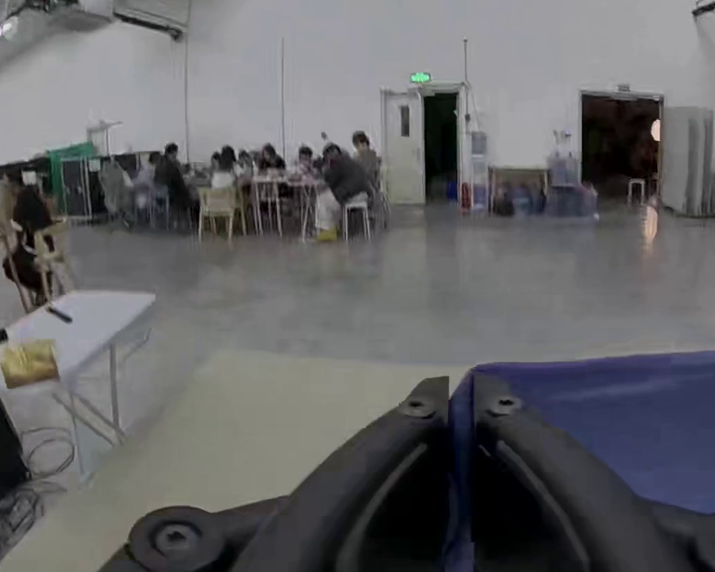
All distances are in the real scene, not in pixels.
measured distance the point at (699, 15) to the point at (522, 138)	444 cm.
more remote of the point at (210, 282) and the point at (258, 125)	The point at (258, 125).
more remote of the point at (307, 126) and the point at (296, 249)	The point at (307, 126).
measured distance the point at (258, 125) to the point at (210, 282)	479 cm.
